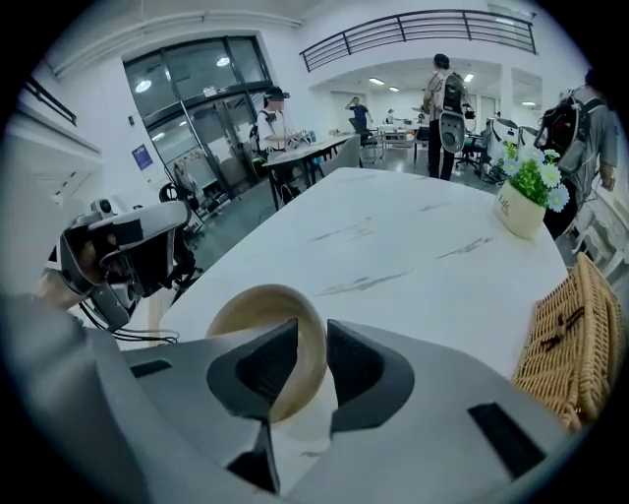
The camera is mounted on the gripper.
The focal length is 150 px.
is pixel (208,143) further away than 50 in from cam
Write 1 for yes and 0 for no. 1
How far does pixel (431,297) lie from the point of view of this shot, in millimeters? Pixel (431,297) sits about 150 mm away.
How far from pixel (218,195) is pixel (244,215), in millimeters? Roughly 1412 mm.
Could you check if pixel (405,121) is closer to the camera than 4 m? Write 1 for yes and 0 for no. 1
